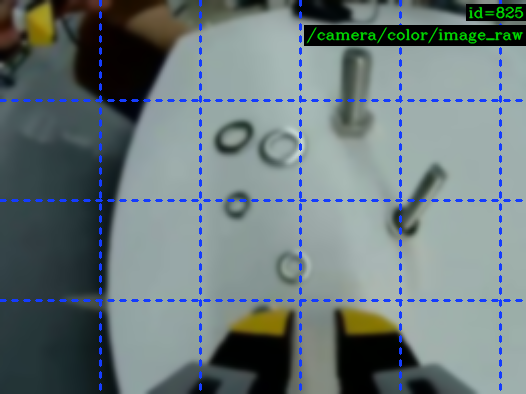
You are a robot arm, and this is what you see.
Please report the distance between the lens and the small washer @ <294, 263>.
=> Maybe 13.9 cm.
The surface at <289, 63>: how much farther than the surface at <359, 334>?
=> The surface at <289, 63> is 17.5 cm farther back.
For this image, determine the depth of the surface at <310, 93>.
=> It's roughly 21.3 cm from the lens.
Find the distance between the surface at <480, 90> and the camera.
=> About 17.8 cm from the camera.
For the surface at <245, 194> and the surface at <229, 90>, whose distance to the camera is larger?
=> Looks like the surface at <229, 90>.
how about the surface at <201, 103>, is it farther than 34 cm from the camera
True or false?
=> false
